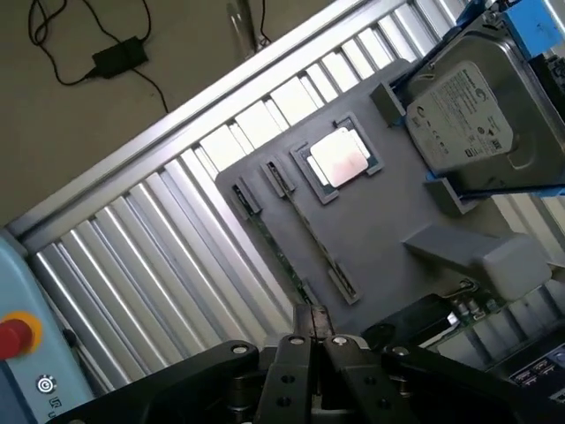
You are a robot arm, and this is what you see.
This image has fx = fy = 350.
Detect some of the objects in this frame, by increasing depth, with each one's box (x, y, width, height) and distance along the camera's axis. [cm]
silver CPU processor: [402, 15, 163, 178]; 21.1 cm
black electronic device: [362, 294, 97, 56]; 25.6 cm
blue control box: [0, 238, 93, 186]; 29.0 cm
black electronic device: [492, 327, 73, 77]; 30.0 cm
gray plastic tray: [216, 62, 294, 271]; 31.8 cm
black power adapter: [92, 37, 56, 42]; 114.2 cm

